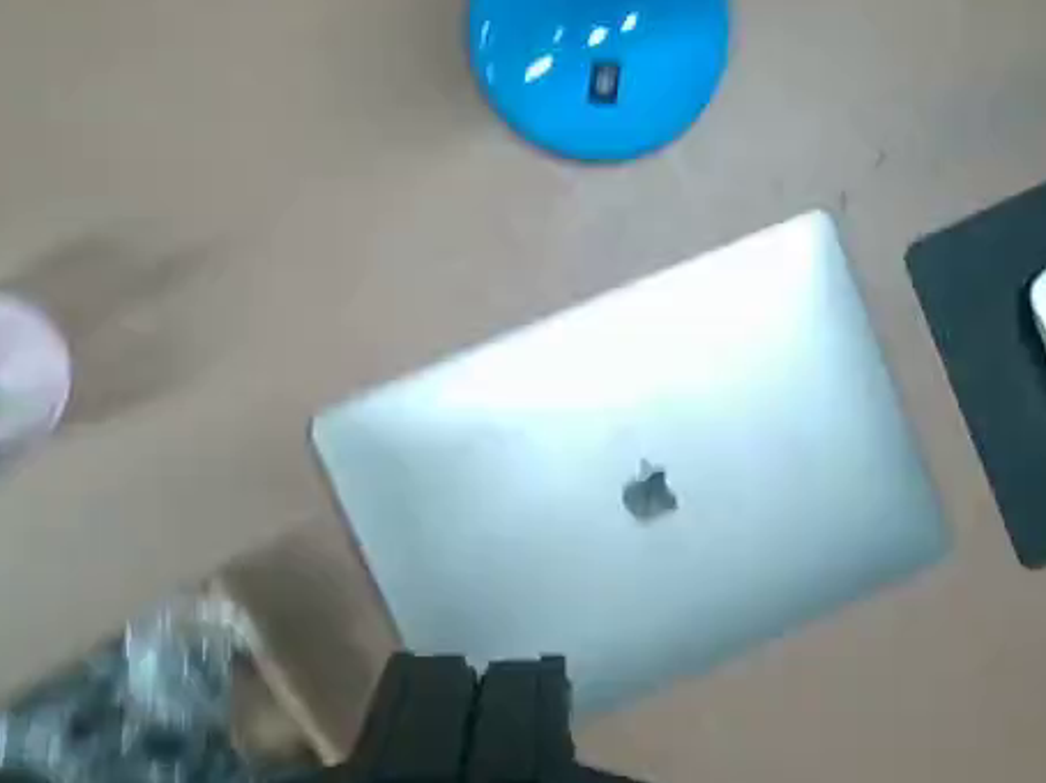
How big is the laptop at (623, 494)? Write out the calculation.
Actual span ≈ 30.7 cm
Edge pixels: (383, 594), (892, 384)
Span in the image = √((892 - 383)² + (594 - 384)²) = 551 px
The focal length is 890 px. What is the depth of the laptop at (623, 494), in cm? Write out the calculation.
Depth = focal length · actual span / span in the image = 890 · 30.7 / 551 = 49.6 cm
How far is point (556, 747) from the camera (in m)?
0.118
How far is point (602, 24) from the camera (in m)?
0.470
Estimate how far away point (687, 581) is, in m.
0.498
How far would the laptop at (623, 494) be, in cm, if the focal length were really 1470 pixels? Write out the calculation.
Depth = focal length · actual span / span in the image = 1470 · 30.7 / 551 = 81.9 cm
